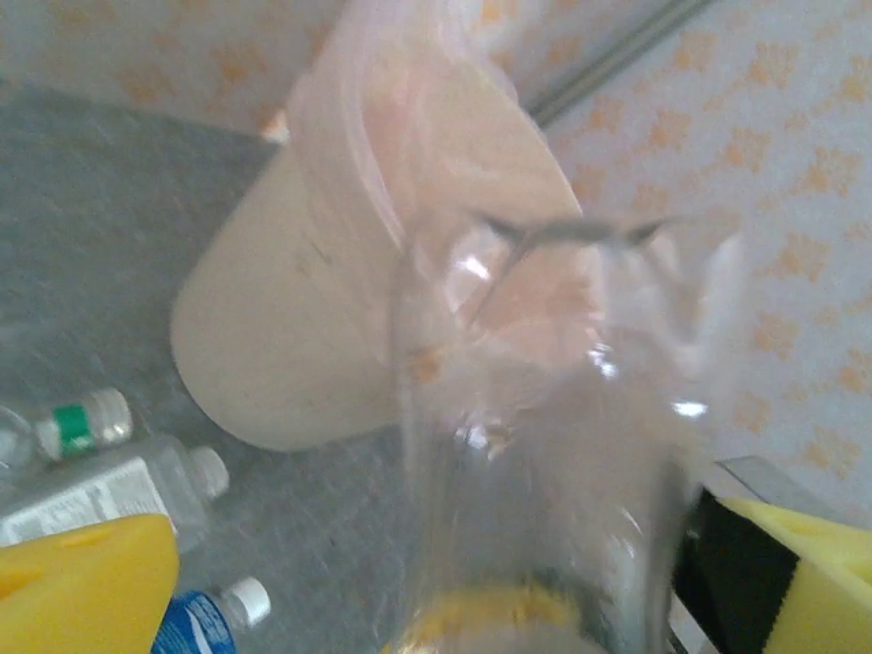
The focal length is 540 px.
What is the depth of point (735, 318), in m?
0.643
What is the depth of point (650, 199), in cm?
70.0
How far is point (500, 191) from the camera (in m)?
0.493
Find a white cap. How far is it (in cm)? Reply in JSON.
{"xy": [250, 592], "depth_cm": 40.1}
